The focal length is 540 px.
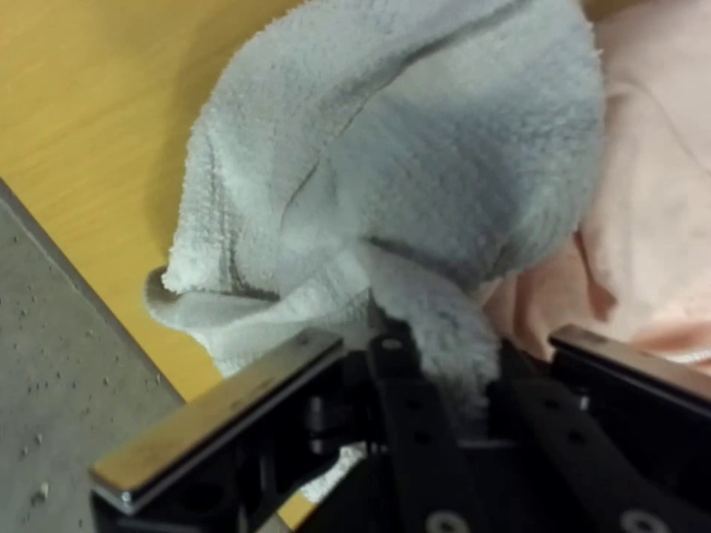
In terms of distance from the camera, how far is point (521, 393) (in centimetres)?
10.3

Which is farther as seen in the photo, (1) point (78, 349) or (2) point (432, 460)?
(1) point (78, 349)

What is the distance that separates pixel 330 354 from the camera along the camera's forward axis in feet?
0.396

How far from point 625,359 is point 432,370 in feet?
0.137

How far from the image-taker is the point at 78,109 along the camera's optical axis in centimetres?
26.2

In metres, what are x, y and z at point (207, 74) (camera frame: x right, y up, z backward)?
(-0.067, 0.088, -0.244)

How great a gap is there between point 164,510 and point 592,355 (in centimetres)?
9.3

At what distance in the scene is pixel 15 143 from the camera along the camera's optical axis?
0.907 ft

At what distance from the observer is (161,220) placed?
0.292m

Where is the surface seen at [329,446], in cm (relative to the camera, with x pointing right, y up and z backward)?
(-0.6, -3.9, -11.7)

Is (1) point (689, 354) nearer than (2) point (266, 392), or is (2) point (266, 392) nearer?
(2) point (266, 392)

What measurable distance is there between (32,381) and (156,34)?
0.187 meters

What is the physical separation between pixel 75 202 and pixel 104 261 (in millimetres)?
40

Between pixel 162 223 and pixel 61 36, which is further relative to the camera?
pixel 162 223

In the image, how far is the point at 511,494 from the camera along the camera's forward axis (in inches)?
3.41

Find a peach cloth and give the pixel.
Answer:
(684, 243)

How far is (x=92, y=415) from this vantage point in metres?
0.302

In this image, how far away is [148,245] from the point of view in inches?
11.91
